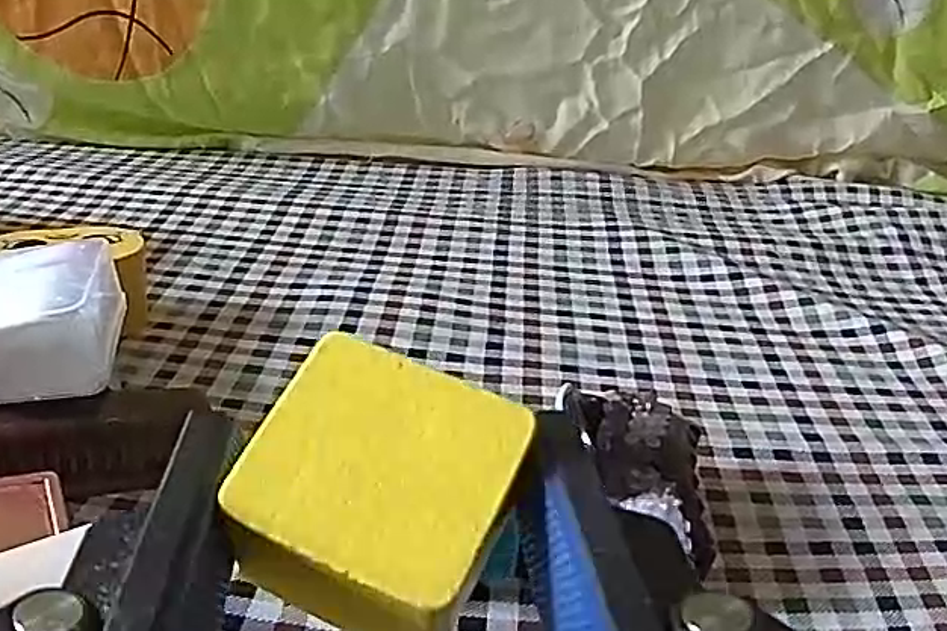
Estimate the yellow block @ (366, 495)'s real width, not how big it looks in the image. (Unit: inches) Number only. 1.1
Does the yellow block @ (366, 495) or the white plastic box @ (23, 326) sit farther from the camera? white plastic box
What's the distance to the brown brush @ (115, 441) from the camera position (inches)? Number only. 9.1
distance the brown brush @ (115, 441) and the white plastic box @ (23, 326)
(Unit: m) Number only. 0.039
